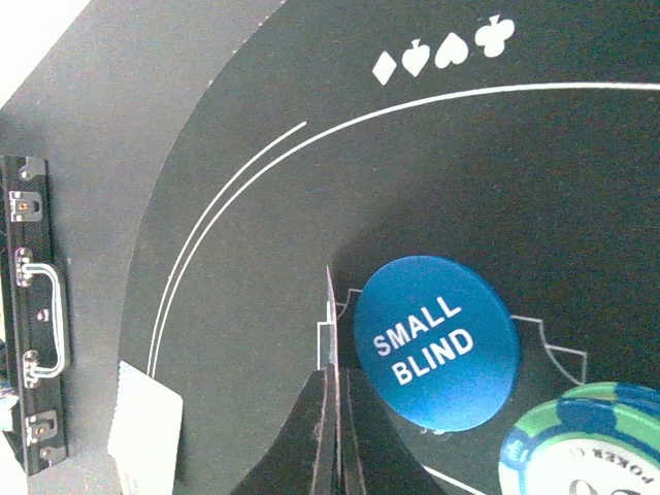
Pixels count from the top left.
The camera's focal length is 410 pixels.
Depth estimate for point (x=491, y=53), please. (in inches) 3.8 inches
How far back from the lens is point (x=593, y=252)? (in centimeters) 8.6 centimeters
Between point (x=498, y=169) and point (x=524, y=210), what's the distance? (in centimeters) 1.2 centimeters
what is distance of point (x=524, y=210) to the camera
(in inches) 3.7 inches
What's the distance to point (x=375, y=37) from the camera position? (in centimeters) 11.9 centimeters
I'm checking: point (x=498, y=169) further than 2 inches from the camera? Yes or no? yes
